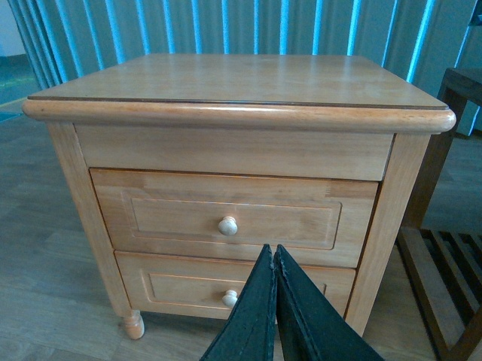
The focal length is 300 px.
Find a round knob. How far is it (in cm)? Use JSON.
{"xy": [228, 227], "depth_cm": 39.1}
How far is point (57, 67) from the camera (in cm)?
165.0
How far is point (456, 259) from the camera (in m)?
0.730
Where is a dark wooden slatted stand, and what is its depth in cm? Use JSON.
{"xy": [442, 261], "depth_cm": 71.6}
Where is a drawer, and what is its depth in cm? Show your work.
Location: (158, 212)
Opposite edges: (102, 210), (366, 225)
Size in pixels = √((366 - 102)² + (225 - 210)²) = 264 px
Physical size ≈ 36.2 cm
Depth = focal length × physical size / size in pixels = 300 × 36.2 / 264 = 41.1 cm
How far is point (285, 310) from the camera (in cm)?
7.6
